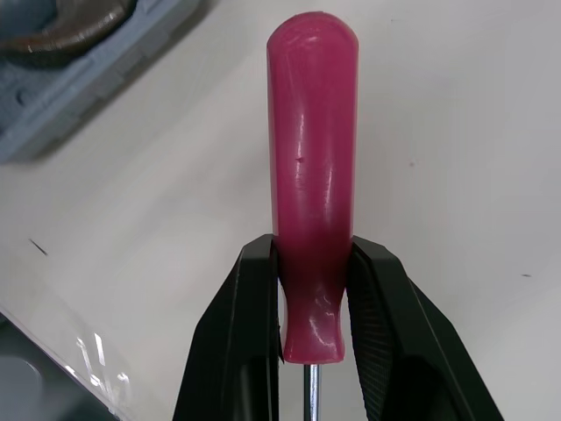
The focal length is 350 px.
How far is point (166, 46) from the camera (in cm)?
14.8
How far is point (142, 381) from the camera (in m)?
0.17
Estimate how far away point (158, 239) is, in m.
0.16
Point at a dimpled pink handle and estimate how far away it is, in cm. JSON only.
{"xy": [312, 50], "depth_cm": 8.0}
